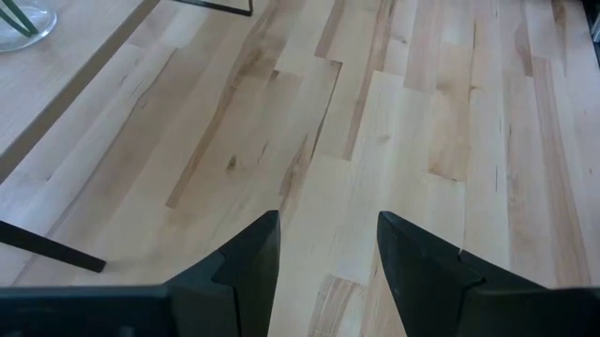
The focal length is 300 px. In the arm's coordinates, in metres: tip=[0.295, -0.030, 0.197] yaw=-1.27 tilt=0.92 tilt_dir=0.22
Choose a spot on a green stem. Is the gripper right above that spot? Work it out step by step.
Green stem: at (32, 29)
Spot straight below the gripper: (294, 307)
Offset right in the picture ≈ -0.200 m
Offset up in the picture ≈ 0.159 m
Picture right, in the arm's axes = (cos(yaw), sin(yaw)) = (cos(-1.27), sin(-1.27)) = (0.296, -0.955)
Picture up, in the arm's axes = (-sin(yaw), cos(yaw)) = (0.955, 0.296)
Move = offset right × picture right + offset up × picture up = -0.200 × (0.296, -0.955) + 0.159 × (0.955, 0.296) = (0.093, 0.238) m
New position = tip + move = (0.295, -0.030) + (0.093, 0.238) = (0.388, 0.208) m
Length of the move = √(0.093² + 0.238²) = 0.256 m
Lined up (within 0.02 m)? 0.256 ≥ 0.02, so no
